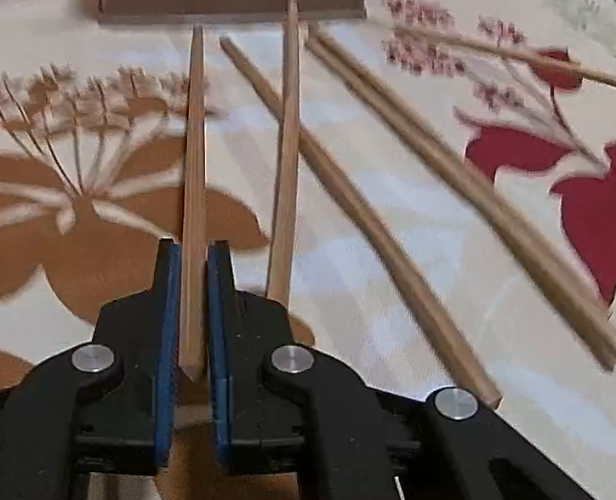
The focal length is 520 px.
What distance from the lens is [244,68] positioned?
26.6cm

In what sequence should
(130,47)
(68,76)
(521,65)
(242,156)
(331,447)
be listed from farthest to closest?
(521,65)
(130,47)
(68,76)
(242,156)
(331,447)

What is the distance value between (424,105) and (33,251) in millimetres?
206

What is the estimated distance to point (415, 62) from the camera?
0.305 m

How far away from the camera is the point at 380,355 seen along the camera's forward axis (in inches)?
6.33

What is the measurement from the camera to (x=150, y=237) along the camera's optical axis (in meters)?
0.177

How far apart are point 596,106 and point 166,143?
27.7 cm

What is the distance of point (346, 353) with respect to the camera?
0.521 ft

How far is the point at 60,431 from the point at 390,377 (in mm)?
112

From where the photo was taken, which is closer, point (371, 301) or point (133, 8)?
point (371, 301)

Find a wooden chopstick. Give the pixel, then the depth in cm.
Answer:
(193, 167), 19.8 cm

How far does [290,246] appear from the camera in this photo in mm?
184

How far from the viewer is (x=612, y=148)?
0.271m

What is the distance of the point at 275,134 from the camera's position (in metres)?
0.231

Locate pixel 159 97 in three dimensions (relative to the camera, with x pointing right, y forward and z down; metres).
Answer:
(-0.071, 0.237, -0.073)

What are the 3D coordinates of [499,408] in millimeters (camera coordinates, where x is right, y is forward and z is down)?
(61, 152, 51)

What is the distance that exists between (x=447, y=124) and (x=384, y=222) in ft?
0.291

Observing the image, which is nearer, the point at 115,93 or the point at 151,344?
the point at 151,344
